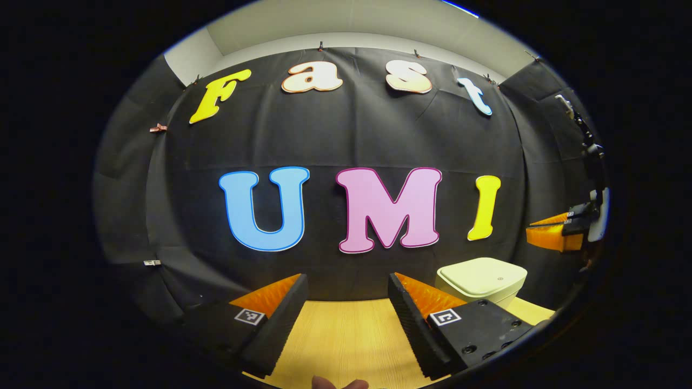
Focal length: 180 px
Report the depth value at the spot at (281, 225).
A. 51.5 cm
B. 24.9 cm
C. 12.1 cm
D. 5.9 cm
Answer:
A.
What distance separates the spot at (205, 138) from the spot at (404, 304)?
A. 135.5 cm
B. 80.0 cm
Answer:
B.
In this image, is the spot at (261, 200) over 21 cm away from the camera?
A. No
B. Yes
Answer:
B.
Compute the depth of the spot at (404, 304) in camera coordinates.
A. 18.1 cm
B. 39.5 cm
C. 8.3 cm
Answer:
C.
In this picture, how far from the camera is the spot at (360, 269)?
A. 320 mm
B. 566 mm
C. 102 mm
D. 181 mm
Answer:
B.
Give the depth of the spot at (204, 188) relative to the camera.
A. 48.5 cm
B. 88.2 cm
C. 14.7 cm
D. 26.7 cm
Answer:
A.
